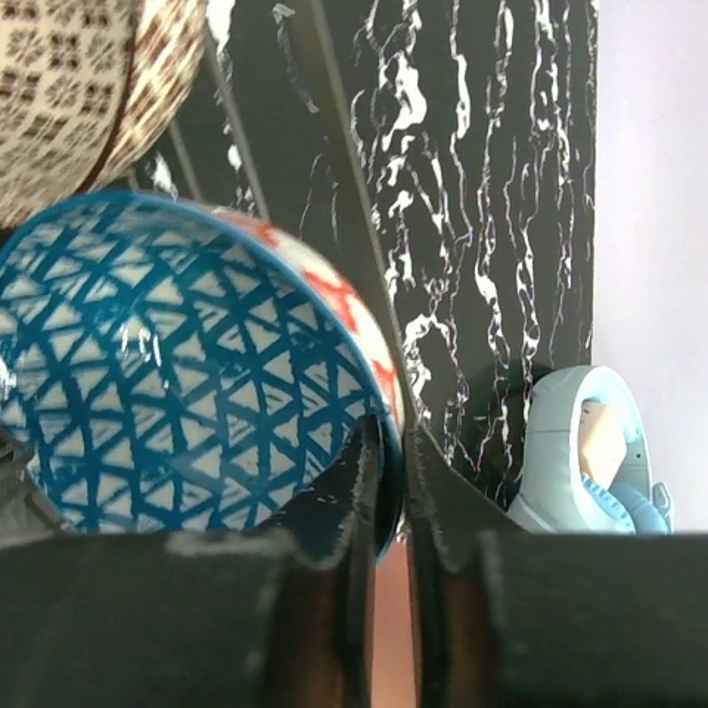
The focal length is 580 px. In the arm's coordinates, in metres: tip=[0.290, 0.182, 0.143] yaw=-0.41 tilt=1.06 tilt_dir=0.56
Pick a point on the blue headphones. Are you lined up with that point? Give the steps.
Blue headphones: at (586, 443)
Going straight down, the gripper lands at: (294, 416)
Gap right in the image ≈ 0.309 m
Gap up in the image ≈ -0.065 m
Image right, in the arm's axes = (cos(yaw), sin(yaw)) = (cos(-0.41), sin(-0.41)) = (0.917, -0.399)
Image up, in the arm's axes = (-sin(yaw), cos(yaw)) = (0.399, 0.917)
Move = gap right * image right + gap up * image up = 0.309 * (0.917, -0.399) + (-0.065) * (0.399, 0.917) = (0.257, -0.183) m
Goal = tip + move = (0.290, 0.182) + (0.257, -0.183) = (0.547, -0.001) m
Distance to move = sqrt(0.257^2 + (-0.183)^2) = 0.315 m
Lined up (within 0.02 m)? 0.315 >= 0.02, so no
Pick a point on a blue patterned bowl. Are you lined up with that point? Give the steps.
Blue patterned bowl: at (173, 384)
Going straight down, the gripper lands at: (294, 416)
Gap right in the image ≈ -0.025 m
Gap up in the image ≈ 0.010 m
Image right, in the arm's axes = (cos(yaw), sin(yaw)) = (cos(-0.41), sin(-0.41)) = (0.917, -0.399)
Image up, in the arm's axes = (-sin(yaw), cos(yaw)) = (0.399, 0.917)
Move = gap right * image right + gap up * image up = -0.025 * (0.917, -0.399) + 0.010 * (0.399, 0.917) = (-0.019, 0.019) m
Goal = tip + move = (0.290, 0.182) + (-0.019, 0.019) = (0.271, 0.201) m
Distance to move = sqrt((-0.019)^2 + 0.019^2) = 0.027 m
Lined up (within 0.02 m)? 0.027 >= 0.02, so no
